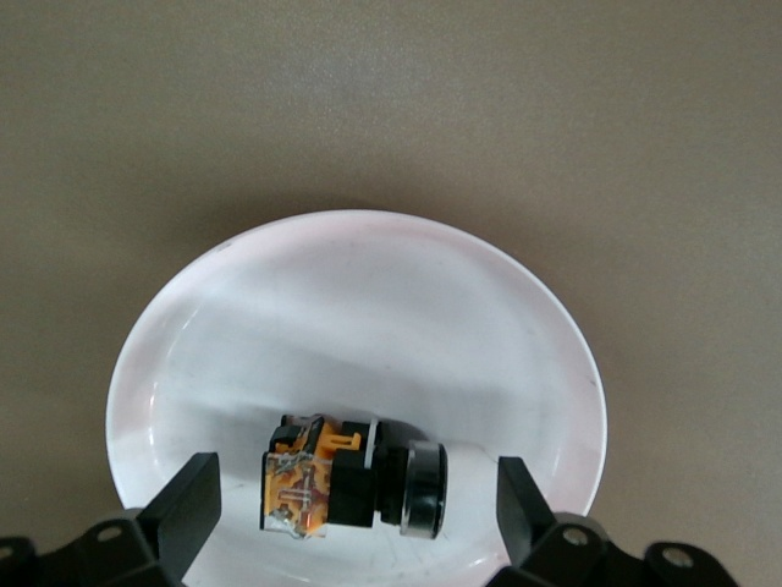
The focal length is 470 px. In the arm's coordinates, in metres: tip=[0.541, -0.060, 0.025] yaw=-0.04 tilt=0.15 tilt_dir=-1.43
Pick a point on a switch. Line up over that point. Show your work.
Switch: pixel (350, 478)
Where the gripper would land: (362, 460)
Gap right in the picture ≈ -0.005 m
Gap up in the picture ≈ -0.005 m
Picture right, in the arm's axes = (cos(yaw), sin(yaw)) = (cos(-0.04), sin(-0.04)) = (0.999, -0.040)
Picture up, in the arm's axes = (-sin(yaw), cos(yaw)) = (0.040, 0.999)
Move = gap right * picture right + gap up * picture up = -0.005 * (0.999, -0.040) + (-0.005) * (0.040, 0.999) = (-0.005, -0.005) m
Target = tip + move = (0.541, -0.060) + (-0.005, -0.005) = (0.536, -0.065) m
Distance to move = sqrt((-0.005)^2 + (-0.005)^2) = 0.007 m
Lined up before the move (within 0.02 m)? 0.007 < 0.02, so yes
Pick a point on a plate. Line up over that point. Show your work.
Plate: pixel (367, 232)
Where the gripper would land: (362, 460)
Gap right in the picture ≈ 0.003 m
Gap up in the picture ≈ 0.078 m
Picture right, in the arm's axes = (cos(yaw), sin(yaw)) = (cos(-0.04), sin(-0.04)) = (0.999, -0.040)
Picture up, in the arm's axes = (-sin(yaw), cos(yaw)) = (0.040, 0.999)
Move = gap right * picture right + gap up * picture up = 0.003 * (0.999, -0.040) + 0.078 * (0.040, 0.999) = (0.006, 0.078) m
Target = tip + move = (0.541, -0.060) + (0.006, 0.078) = (0.547, 0.018) m
Distance to move = sqrt(0.006^2 + 0.078^2) = 0.078 m
Lined up before the move (within 0.02 m)? 0.078 >= 0.02, so no
